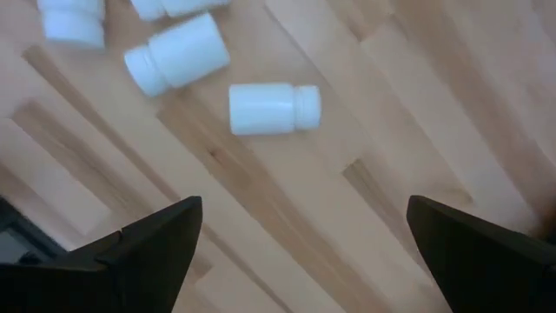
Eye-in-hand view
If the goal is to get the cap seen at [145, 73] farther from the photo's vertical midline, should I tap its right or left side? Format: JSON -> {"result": "right"}
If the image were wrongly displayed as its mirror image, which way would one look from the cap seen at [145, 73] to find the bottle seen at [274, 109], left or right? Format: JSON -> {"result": "left"}
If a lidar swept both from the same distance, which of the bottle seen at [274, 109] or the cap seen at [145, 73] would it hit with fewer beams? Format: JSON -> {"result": "the cap"}
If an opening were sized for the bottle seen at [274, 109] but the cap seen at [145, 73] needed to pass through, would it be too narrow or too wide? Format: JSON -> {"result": "too wide"}
